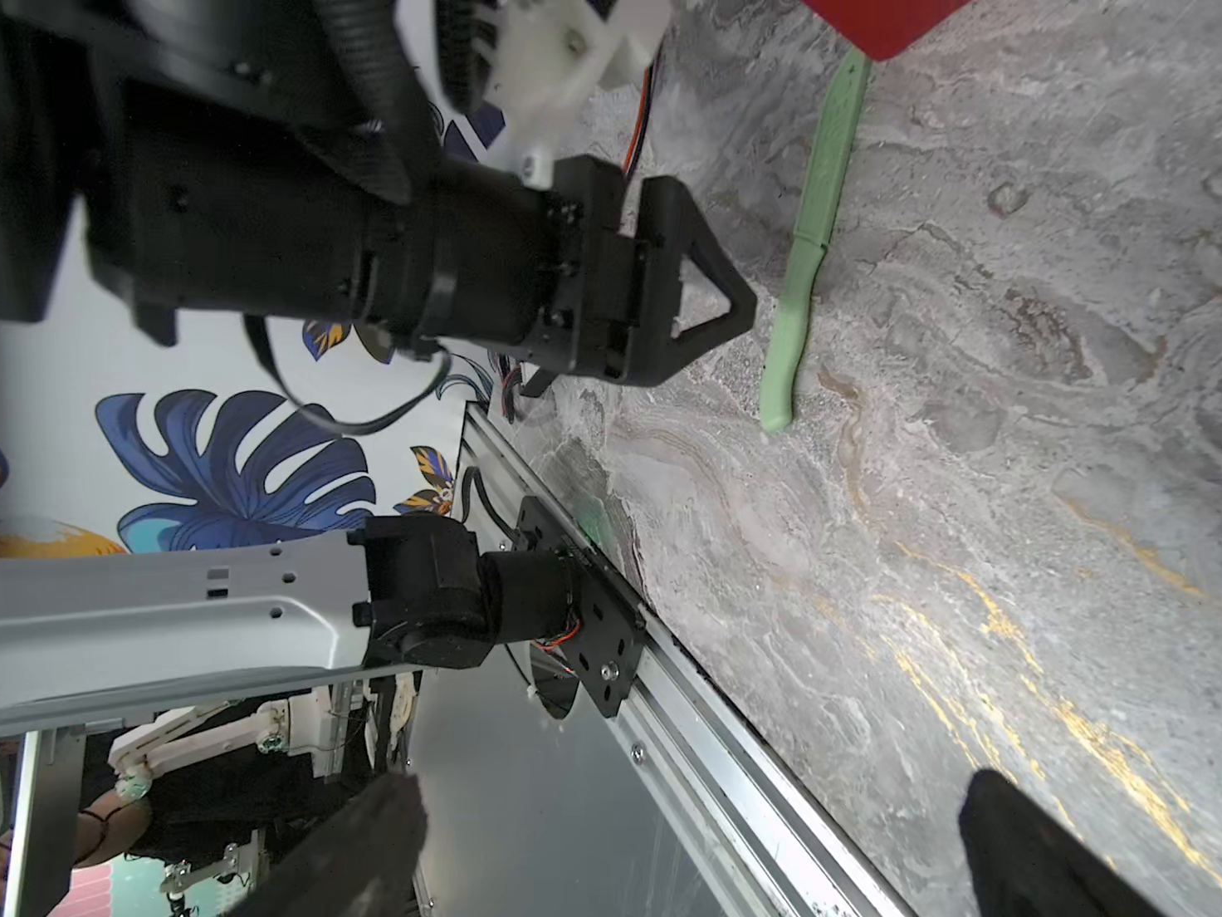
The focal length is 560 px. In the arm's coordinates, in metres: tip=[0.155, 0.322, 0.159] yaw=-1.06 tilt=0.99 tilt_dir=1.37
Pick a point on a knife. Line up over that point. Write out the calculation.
Knife: at (813, 234)
Where the gripper would land: (1029, 681)
Error right in the picture ≈ -0.080 m
Error up in the picture ≈ 0.182 m
Picture right, in the arm's axes = (cos(yaw), sin(yaw)) = (cos(-1.06), sin(-1.06)) = (0.489, -0.872)
Picture up, in the arm's axes = (-sin(yaw), cos(yaw)) = (0.872, 0.489)
Move = error right · picture right + error up · picture up = -0.080 · (0.489, -0.872) + 0.182 · (0.872, 0.489) = (0.120, 0.159) m
New position = tip + move = (0.155, 0.322) + (0.120, 0.159) = (0.275, 0.481) m
Length of the move = √(0.120² + 0.159²) = 0.199 m
Lined up before the move (within 0.02 m)? 0.199 ≥ 0.02, so no
